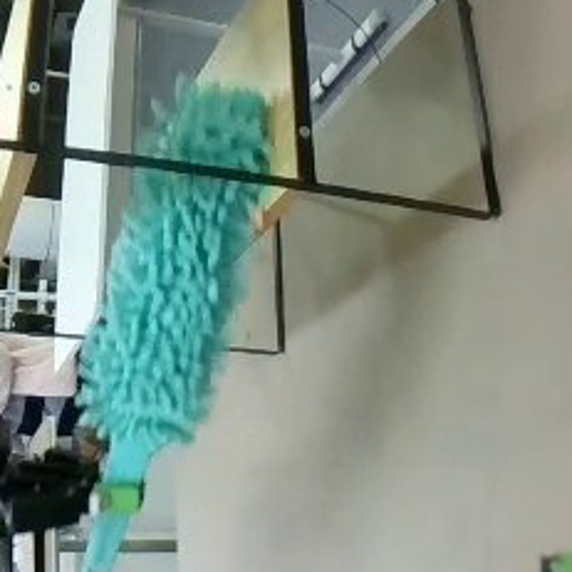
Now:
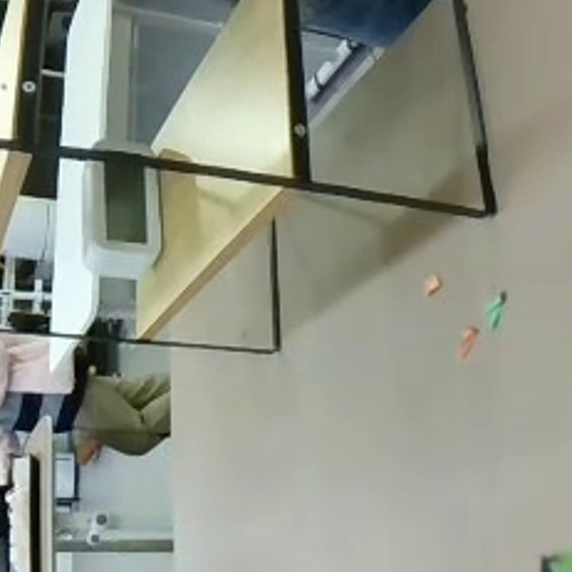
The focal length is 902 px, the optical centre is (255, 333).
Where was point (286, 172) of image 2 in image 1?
[290, 172]
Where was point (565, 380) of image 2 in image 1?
[569, 382]
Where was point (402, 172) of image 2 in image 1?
[406, 173]
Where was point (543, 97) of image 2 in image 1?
[547, 100]
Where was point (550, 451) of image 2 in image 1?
[554, 453]
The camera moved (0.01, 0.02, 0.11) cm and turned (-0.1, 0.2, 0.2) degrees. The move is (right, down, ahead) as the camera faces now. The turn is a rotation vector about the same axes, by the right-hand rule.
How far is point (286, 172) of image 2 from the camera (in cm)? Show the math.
In image 1: (290, 172)
Lens distortion: small
With the camera's turn undone = (290, 172) rotated by (0.1, -0.2, -0.2) degrees = (286, 170)
Disparity in y = 170 − 172 = -2 px, too small to triangulate
Estimated depth ≈ 51.0 cm
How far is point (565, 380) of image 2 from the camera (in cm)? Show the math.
In image 1: (569, 382)
Lens distortion: too large to triangulate
Estimated depth ≈ 54.4 cm
